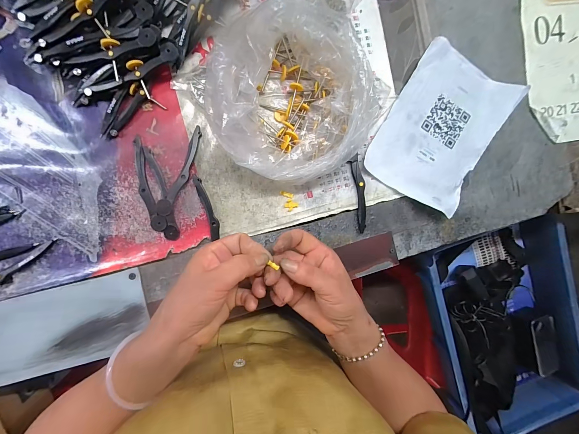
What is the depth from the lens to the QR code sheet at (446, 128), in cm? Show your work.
Edge pixels: (477, 67), (401, 193)
Real span across the view ~ 20.2 cm
Apparent span = sqrt((477 - 401)**2 + (193 - 67)**2) = 147 px
Focal length ~ 260 px
Depth = focal length * real span / apparent span = 260 * 20.2 / 147 = 35.7 cm
